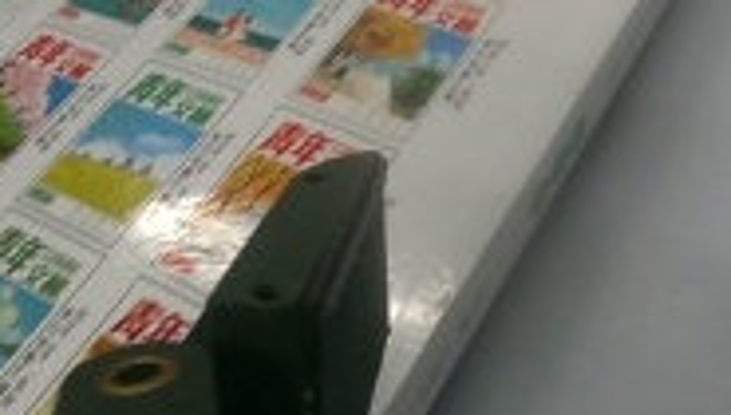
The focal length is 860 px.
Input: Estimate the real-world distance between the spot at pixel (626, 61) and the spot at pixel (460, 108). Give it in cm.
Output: 3.7cm
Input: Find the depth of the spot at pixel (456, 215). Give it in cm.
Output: 15.2cm
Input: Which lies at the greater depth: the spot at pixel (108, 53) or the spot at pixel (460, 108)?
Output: the spot at pixel (108, 53)
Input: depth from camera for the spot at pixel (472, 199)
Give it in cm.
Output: 15.3cm
